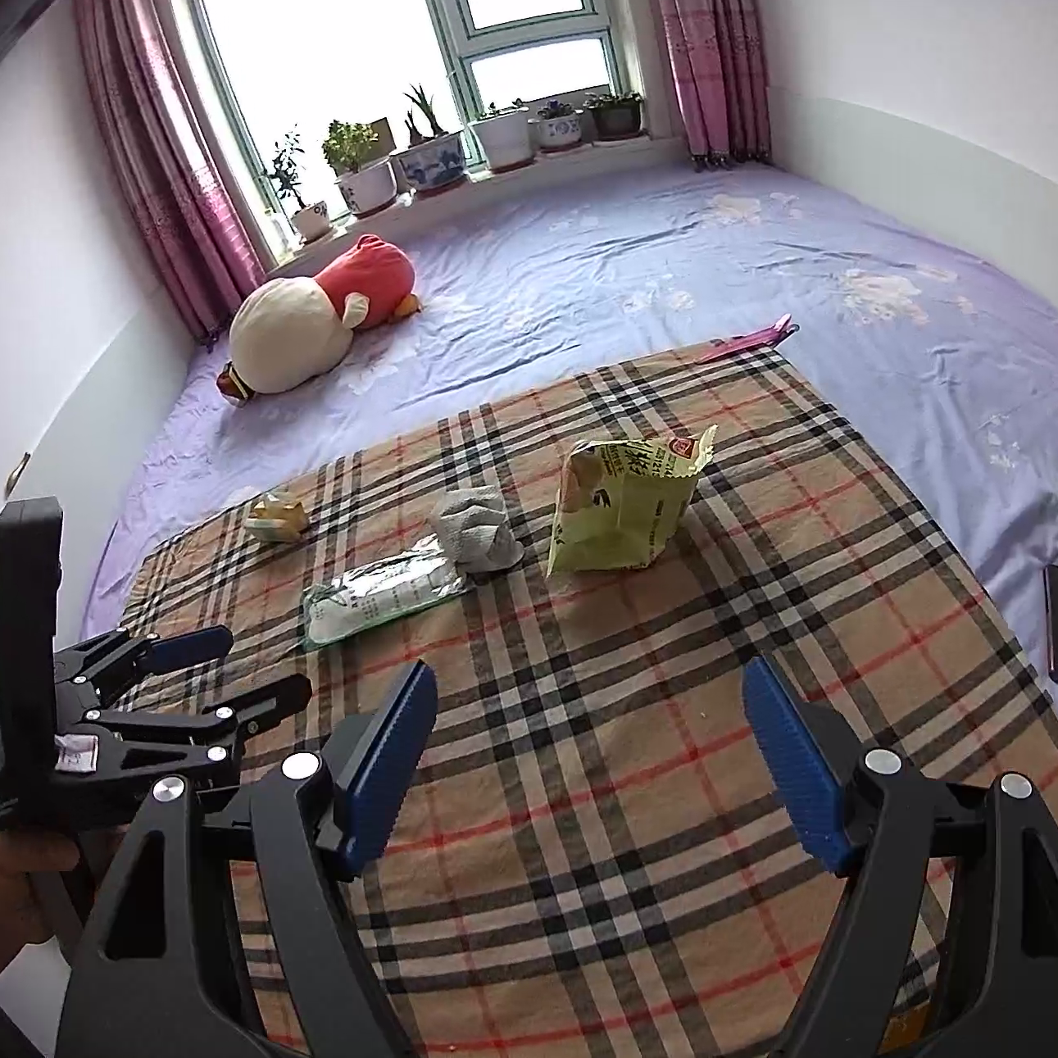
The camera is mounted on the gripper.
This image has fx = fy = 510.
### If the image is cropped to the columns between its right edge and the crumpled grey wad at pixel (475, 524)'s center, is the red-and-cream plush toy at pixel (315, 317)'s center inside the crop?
no

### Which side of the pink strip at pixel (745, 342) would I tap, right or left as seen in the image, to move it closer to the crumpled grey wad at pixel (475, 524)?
right

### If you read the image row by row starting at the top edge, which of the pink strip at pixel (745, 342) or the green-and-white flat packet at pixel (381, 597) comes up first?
the pink strip

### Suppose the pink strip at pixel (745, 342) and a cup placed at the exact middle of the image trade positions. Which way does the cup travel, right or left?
right

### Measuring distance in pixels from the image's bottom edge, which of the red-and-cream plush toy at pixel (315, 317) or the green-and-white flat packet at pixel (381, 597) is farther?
the red-and-cream plush toy

